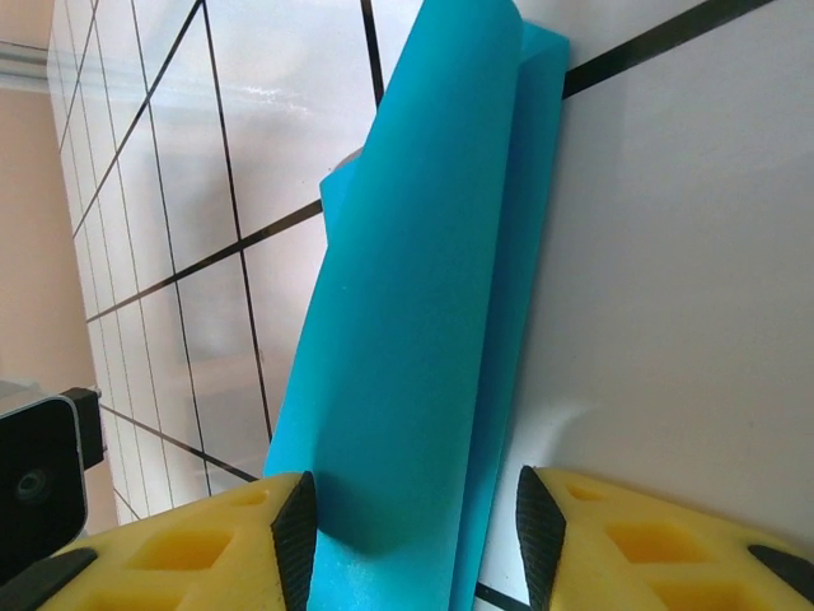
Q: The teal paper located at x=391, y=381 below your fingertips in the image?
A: No.
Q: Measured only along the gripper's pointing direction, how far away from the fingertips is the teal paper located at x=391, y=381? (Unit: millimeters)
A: 5 mm in the pointing direction.
